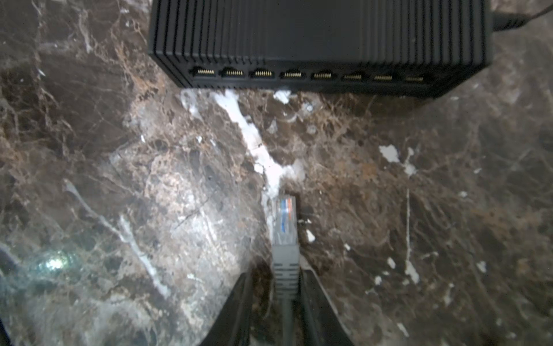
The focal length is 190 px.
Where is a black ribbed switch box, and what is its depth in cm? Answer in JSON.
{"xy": [392, 47], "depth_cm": 7.8}
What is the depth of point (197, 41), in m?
0.081
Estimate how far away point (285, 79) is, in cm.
9.5
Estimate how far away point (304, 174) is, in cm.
10.2
